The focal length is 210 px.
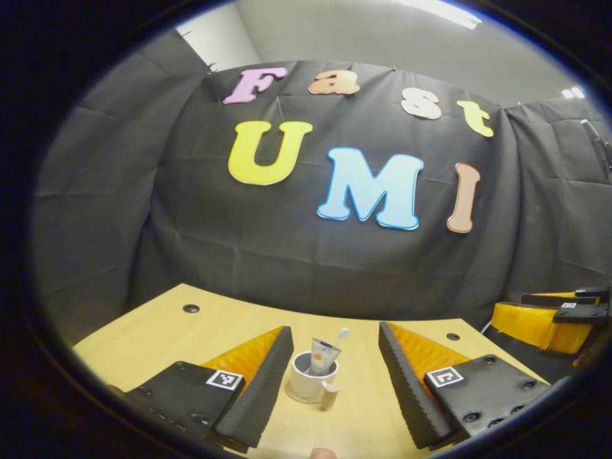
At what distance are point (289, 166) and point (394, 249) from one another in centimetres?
57.2

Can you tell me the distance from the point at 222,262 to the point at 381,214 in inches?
27.76

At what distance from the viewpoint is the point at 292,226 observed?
2.596ft

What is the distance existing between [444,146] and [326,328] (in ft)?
3.301

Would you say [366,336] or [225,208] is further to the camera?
[225,208]

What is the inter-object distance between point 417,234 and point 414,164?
33.1 cm

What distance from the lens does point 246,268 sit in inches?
32.38

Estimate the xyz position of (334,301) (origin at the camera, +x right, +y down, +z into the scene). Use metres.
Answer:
(0.111, 0.338, 0.784)

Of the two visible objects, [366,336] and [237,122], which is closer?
[366,336]

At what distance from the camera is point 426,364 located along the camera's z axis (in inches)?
2.82

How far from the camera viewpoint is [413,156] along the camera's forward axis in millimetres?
724

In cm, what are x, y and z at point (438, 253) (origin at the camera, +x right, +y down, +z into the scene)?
(55.5, 11.3, 72.1)

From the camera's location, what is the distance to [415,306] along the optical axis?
74.4 centimetres

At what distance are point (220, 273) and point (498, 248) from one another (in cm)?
134.8

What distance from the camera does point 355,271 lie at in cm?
76.7

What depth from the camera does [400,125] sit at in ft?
2.400

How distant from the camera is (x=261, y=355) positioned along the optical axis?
100 millimetres

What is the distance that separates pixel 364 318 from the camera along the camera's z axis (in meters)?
0.773

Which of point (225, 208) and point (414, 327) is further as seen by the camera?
point (225, 208)

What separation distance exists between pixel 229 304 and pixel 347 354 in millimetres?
494

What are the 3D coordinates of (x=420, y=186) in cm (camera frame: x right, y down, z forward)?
(46.3, -20.7, 72.5)
